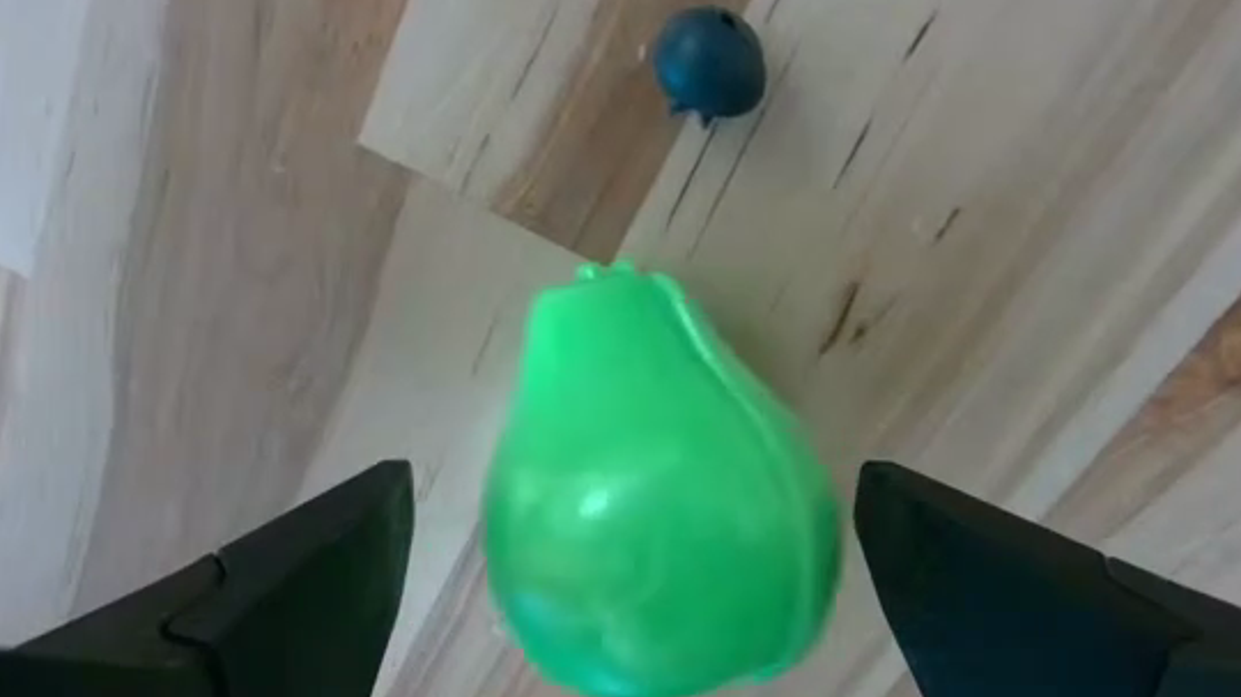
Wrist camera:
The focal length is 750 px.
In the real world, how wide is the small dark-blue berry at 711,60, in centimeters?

1.4 cm, roughly.

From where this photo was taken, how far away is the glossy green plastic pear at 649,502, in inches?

It's 3.6 in away.

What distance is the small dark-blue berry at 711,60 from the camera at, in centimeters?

The small dark-blue berry at 711,60 sits about 9.7 cm away.

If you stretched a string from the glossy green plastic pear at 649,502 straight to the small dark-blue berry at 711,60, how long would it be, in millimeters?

roughly 58 mm

